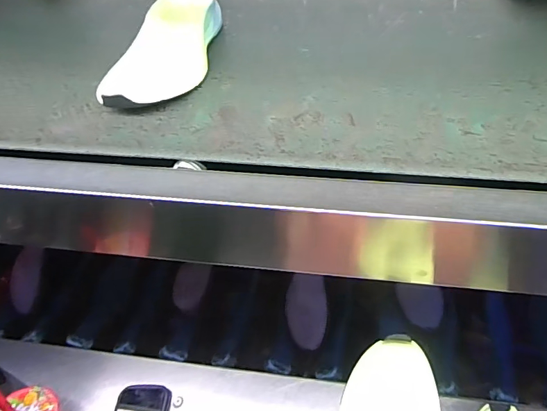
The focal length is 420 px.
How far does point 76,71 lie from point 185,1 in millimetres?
173

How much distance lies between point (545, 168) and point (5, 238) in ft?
2.473

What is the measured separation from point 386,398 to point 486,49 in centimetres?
43.7

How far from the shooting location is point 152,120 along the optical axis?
48.6 centimetres

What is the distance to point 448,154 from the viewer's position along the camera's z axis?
1.264ft

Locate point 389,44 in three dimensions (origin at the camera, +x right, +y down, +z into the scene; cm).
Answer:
(15.8, -21.5, 55.1)

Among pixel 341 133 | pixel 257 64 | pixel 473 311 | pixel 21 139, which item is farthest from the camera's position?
pixel 473 311

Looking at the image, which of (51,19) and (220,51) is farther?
(51,19)

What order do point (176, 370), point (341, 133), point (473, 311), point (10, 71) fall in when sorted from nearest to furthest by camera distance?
1. point (341, 133)
2. point (10, 71)
3. point (176, 370)
4. point (473, 311)

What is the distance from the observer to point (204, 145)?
0.442 m

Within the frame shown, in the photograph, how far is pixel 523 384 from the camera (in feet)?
2.372

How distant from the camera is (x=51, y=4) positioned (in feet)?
2.537

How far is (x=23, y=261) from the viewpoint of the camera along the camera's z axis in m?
0.939

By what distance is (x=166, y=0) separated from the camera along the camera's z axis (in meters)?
0.617

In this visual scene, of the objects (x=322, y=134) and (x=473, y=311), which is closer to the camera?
(x=322, y=134)

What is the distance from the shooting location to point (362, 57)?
1.753 ft

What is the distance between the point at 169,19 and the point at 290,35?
163 mm

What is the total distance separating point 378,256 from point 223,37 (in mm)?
379

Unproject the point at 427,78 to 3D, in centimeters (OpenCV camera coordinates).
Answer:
(18.5, -15.1, 48.3)

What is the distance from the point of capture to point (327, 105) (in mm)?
469

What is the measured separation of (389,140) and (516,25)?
1.036ft

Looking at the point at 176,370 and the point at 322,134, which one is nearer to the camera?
the point at 322,134

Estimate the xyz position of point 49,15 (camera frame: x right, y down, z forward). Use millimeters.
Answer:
(-363, -313, 747)
